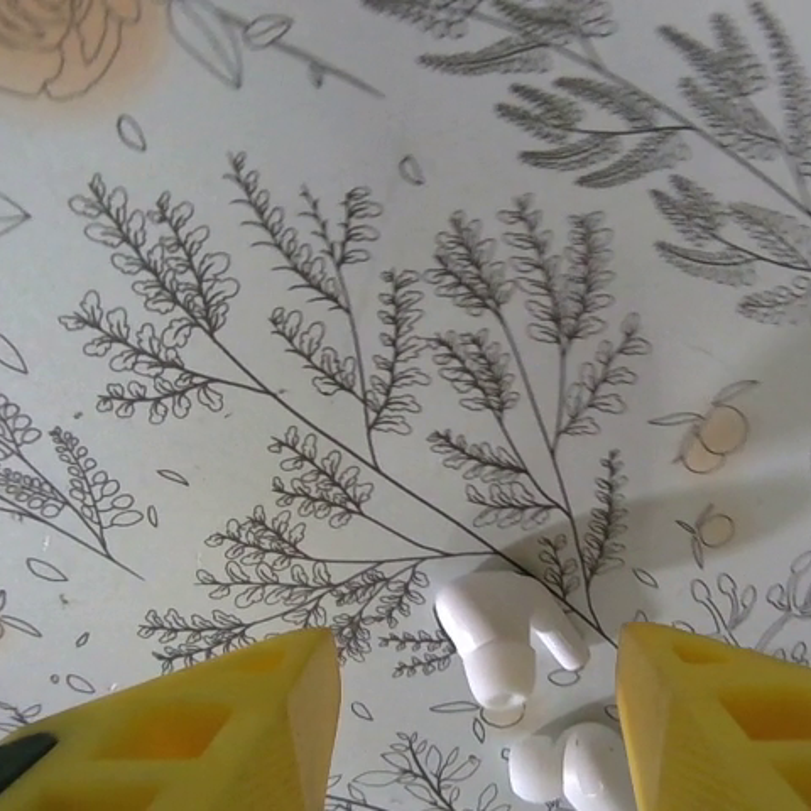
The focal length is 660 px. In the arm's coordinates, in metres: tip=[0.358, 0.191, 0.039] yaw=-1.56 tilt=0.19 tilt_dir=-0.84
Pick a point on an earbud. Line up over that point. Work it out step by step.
Earbud: at (490, 612)
Spot straight below the gripper: (456, 561)
Offset right in the image: about 0.005 m
Offset up in the image: about -0.008 m
Image right, in the arm's axes = (cos(yaw), sin(yaw)) = (cos(-1.56), sin(-1.56)) = (0.011, -1.000)
Image up, in the arm's axes = (-sin(yaw), cos(yaw)) = (1.000, 0.011)
Move = offset right * image right + offset up * image up = 0.005 * (0.011, -1.000) + (-0.008) * (1.000, 0.011) = (-0.008, -0.005) m
Target = tip + move = (0.358, 0.191) + (-0.008, -0.005) = (0.350, 0.186) m
Length of the move = sqrt((-0.008)^2 + (-0.005)^2) = 0.009 m
Lined up before the move (within 0.02 m)? 0.009 < 0.02, so yes
